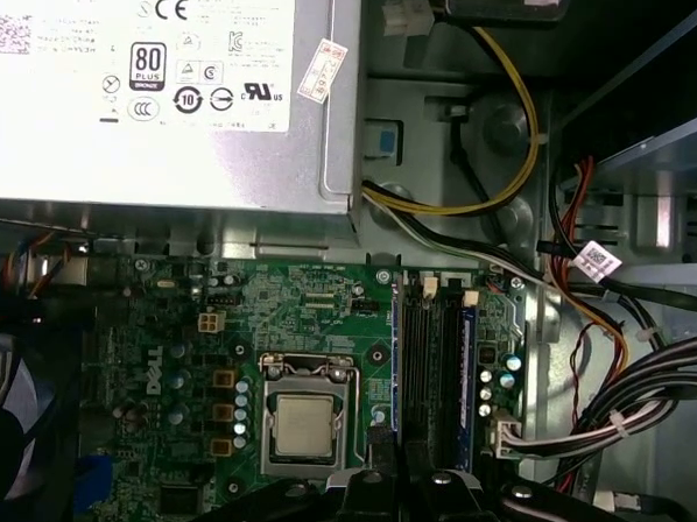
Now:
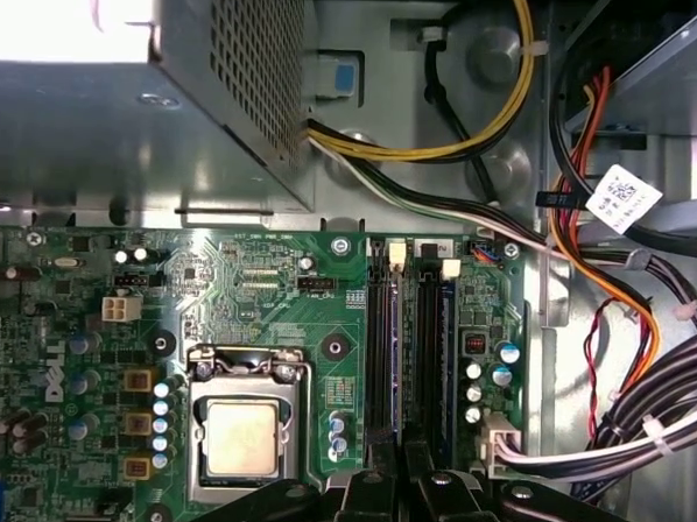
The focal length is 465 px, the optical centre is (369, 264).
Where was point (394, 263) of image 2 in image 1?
[427, 293]
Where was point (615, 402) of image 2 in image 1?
[591, 401]
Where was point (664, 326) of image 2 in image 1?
[631, 345]
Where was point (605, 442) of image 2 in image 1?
[584, 429]
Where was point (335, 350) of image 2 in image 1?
[377, 357]
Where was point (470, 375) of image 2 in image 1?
[483, 379]
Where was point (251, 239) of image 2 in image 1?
[313, 269]
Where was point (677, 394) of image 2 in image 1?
[634, 395]
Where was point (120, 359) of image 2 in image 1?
[207, 361]
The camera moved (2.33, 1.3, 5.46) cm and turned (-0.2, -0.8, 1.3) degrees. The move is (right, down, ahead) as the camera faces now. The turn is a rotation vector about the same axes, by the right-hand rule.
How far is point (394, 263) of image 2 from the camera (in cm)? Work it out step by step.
In image 1: (427, 293)
Lens distortion: small
Corrected for the turn = (427, 293) rotated by (0.2, 0.8, -1.3) degrees = (434, 290)
Disparity in x = 434 − 394 = 40 px
Pixels from centre = 434 − 369 = 65 px
Depth = (focal length × move right − pixels from centre × move ahead) / disparity = (465 × 2.33 − 65 × 5.46) / 40 = (1083.45 − 354.9) / 40 = 728.55 / 40 = 18.2 cm
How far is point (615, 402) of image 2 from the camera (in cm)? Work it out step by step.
In image 1: (591, 401)
Lens distortion: small
Corrected for the turn = (591, 401) rotated by (0.2, 0.8, -1.3) degrees = (602, 395)
Disparity in x = 602 − 615 = -13 px
Pixels from centre = 602 − 369 = 233 px
Depth = (focal length × move right − pixels from centre × move ahead) / disparity = (465 × 2.33 − 233 × 5.46) / (-13) = (1083.45 − 1272.18) / (-13) = -188.73 / (-13) = 14.5 cm
